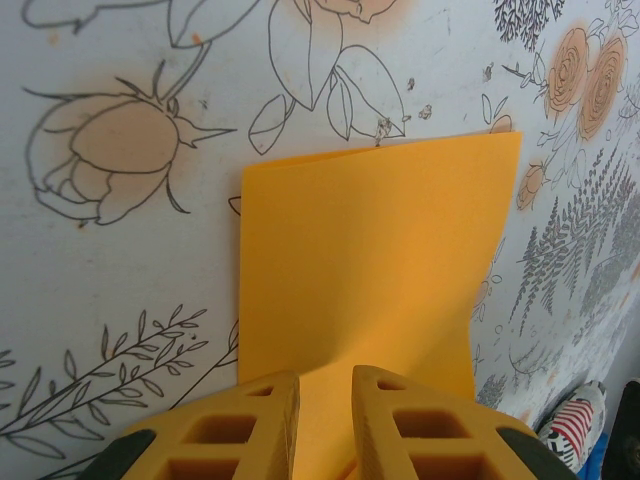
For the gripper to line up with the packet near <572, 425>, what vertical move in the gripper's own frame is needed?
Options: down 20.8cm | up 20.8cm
down 20.8cm

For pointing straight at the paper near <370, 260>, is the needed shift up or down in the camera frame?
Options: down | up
up

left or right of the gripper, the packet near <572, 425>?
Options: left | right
right

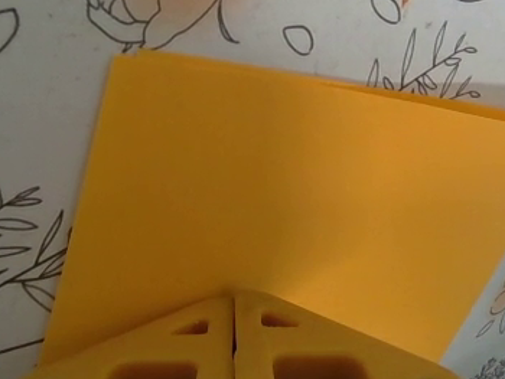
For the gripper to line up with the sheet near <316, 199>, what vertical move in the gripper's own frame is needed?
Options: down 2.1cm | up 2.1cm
up 2.1cm

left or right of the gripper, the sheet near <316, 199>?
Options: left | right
right

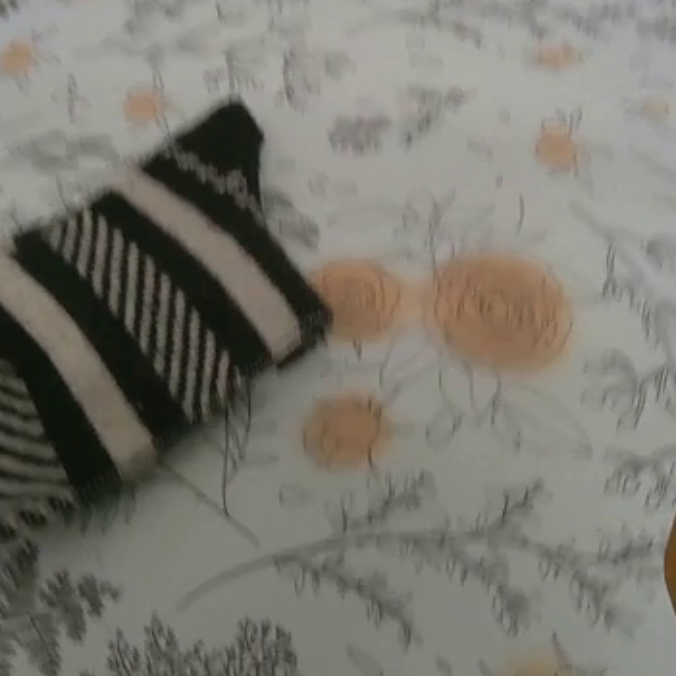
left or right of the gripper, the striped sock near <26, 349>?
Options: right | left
left

